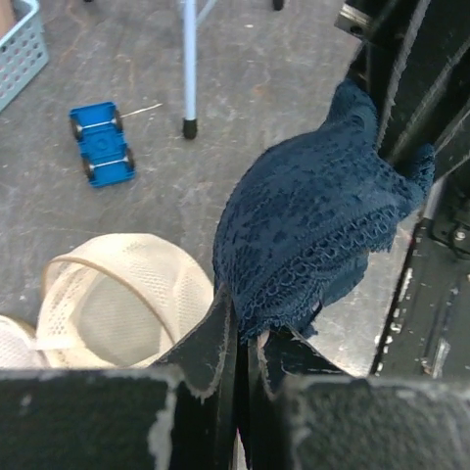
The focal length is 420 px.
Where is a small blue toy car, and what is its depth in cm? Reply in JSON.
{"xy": [97, 129], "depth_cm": 49.6}
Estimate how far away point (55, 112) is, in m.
0.538
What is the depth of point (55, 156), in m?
0.514
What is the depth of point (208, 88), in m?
0.586
